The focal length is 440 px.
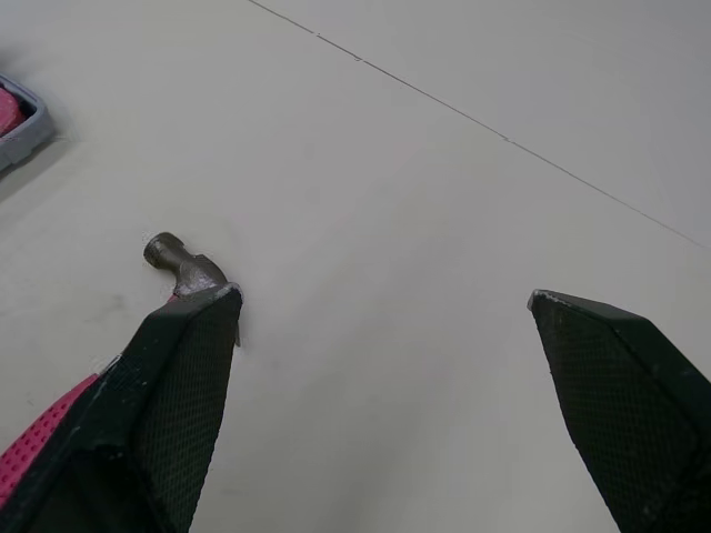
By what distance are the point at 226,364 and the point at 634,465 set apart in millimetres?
76

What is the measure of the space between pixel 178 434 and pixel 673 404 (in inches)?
2.80

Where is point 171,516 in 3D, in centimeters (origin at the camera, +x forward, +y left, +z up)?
(6.3, 2.7, -3.6)

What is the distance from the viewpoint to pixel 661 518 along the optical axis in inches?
2.42

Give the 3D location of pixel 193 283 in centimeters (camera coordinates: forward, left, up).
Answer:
(22.4, 8.4, -0.7)

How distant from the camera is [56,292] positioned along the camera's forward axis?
228mm

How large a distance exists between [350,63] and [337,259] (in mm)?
174

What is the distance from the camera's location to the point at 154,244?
231 mm

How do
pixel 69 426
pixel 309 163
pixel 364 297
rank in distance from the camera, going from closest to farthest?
pixel 69 426
pixel 364 297
pixel 309 163

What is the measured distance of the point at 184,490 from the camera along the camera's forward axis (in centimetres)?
6.8

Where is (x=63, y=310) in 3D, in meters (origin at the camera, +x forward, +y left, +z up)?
(0.224, 0.153, -0.021)

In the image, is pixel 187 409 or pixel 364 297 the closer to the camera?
pixel 187 409

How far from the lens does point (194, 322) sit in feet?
0.24

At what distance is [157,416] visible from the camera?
0.194 ft

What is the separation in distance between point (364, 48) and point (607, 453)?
34.2 centimetres

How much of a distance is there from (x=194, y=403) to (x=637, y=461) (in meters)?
0.07

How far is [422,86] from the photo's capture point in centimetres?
32.8

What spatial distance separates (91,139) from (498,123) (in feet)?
0.91

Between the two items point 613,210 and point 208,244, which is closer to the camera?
point 208,244

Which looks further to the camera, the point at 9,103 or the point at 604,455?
the point at 9,103

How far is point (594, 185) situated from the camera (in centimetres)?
29.8

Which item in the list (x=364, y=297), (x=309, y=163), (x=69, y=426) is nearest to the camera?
(x=69, y=426)

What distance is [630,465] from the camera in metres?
0.07
